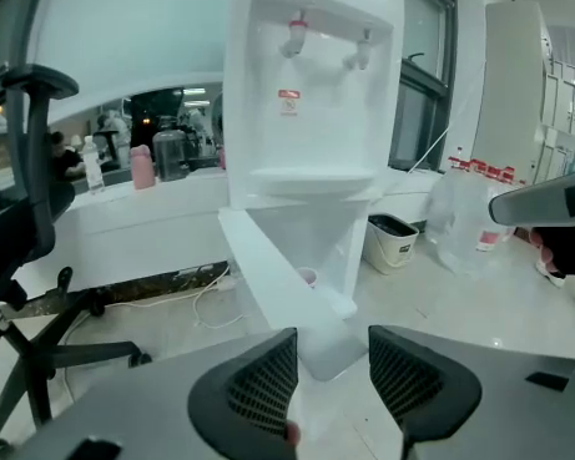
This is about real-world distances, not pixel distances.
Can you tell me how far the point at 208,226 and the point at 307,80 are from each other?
510 millimetres

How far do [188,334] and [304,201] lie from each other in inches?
20.73

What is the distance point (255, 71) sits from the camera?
234mm

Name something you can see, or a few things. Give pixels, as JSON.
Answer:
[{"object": "water dispenser", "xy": [318, 82]}, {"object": "cabinet door", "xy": [283, 287]}]

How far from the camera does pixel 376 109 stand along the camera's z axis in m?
0.288

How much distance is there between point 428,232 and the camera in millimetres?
925

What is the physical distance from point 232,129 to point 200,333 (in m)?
0.553

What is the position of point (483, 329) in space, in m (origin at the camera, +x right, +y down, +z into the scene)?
(0.649, 0.349, 0.375)

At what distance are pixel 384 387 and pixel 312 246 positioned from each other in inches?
19.83

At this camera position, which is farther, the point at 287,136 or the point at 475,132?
the point at 475,132

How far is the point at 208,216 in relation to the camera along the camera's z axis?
23.93 inches

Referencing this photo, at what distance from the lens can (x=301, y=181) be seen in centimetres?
28.8

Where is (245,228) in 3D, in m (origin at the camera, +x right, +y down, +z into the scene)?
(-0.053, -0.002, 0.238)

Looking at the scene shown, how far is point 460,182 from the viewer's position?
0.649m

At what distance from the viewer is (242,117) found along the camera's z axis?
24.7 cm

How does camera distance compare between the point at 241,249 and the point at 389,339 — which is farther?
the point at 241,249

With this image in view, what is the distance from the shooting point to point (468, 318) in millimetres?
430

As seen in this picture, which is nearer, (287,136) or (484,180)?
(287,136)
